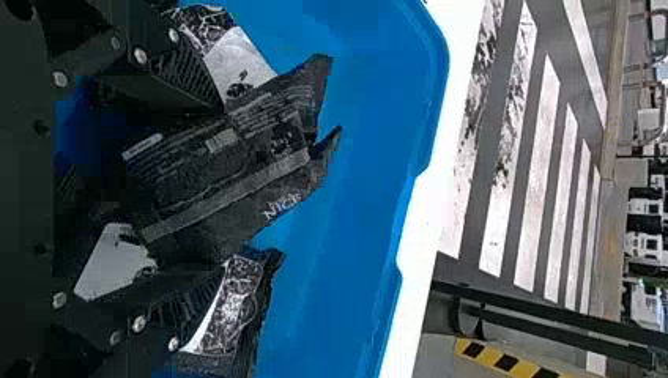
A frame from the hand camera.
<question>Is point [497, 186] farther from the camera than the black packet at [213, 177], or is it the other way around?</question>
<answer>point [497, 186]</answer>
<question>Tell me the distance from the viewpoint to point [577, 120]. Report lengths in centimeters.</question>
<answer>414 cm</answer>
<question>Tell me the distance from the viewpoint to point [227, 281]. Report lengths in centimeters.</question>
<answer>20 cm</answer>
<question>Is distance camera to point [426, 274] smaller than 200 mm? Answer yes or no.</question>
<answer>no</answer>
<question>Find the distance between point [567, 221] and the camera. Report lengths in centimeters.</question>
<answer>390 cm</answer>
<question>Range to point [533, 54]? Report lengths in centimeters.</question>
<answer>299 cm</answer>
